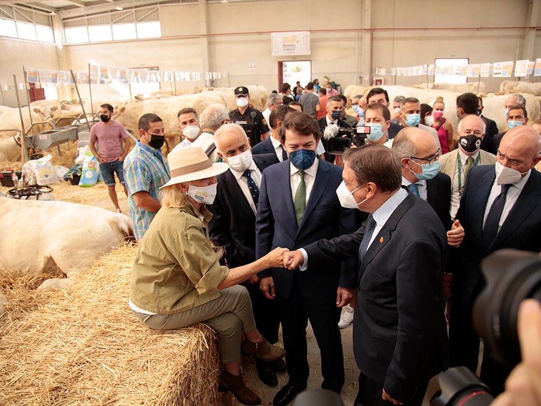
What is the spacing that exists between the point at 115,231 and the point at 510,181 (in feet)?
11.2

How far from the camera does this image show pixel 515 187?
2.35 meters

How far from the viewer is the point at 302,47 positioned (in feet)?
74.6

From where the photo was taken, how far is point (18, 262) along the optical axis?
12.3 feet

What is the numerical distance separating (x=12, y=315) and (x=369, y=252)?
2625mm

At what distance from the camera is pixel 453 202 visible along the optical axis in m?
3.29

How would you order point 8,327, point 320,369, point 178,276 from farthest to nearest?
point 320,369
point 8,327
point 178,276

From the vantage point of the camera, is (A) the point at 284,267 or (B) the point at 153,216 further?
(B) the point at 153,216

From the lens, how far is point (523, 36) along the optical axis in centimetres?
2176

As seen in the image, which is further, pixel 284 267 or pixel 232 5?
pixel 232 5

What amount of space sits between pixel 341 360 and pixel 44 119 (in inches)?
540

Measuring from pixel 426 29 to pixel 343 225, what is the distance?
23.5m

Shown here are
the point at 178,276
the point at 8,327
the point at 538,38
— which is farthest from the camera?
the point at 538,38

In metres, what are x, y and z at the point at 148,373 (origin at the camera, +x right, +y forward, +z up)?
(-0.65, 2.08, -0.91)

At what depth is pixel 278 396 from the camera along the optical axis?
2834mm

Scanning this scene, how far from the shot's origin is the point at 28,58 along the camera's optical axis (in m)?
22.8

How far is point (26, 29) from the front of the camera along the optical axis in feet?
76.0

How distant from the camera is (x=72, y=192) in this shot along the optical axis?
848 centimetres

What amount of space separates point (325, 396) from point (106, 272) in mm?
2822

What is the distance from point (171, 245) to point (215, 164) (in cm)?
70

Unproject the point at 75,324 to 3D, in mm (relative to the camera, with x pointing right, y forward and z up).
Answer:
(-1296, 2589, -803)

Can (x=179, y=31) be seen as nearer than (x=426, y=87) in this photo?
No

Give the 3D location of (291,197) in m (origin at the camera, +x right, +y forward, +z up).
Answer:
(0.13, 2.53, 0.04)
